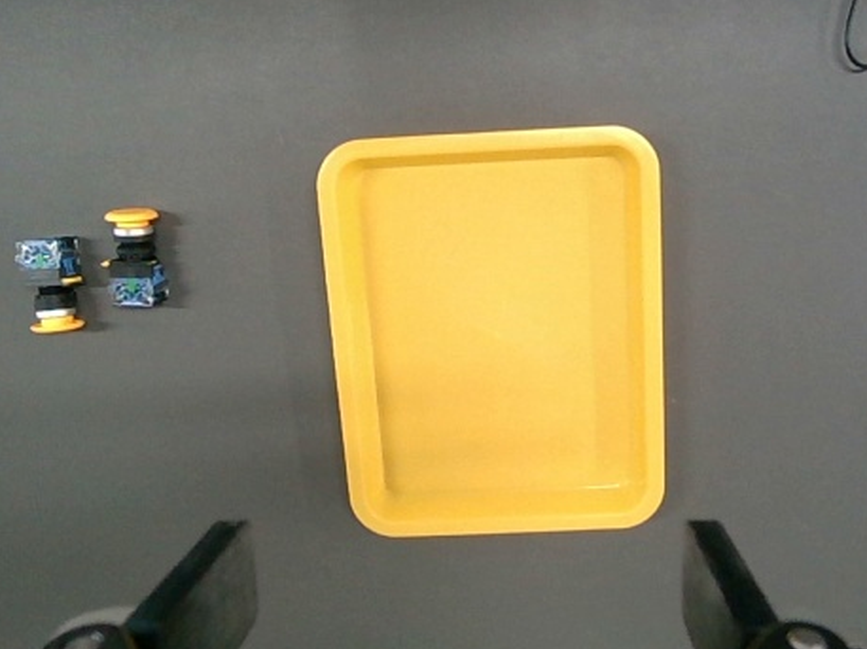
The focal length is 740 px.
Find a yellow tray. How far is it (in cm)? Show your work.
Position in the image: (495, 328)
Edge pixels: (486, 132), (502, 533)
Apparent span = √((502 − 486)² + (533 − 132)²) = 401 px
Physical span ≈ 33.7 cm
Depth = focal length × physical span / apparent span = 740 × 33.7 / 401 = 62.2 cm
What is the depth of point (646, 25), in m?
0.570
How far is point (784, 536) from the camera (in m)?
0.647
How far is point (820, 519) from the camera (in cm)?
64.3
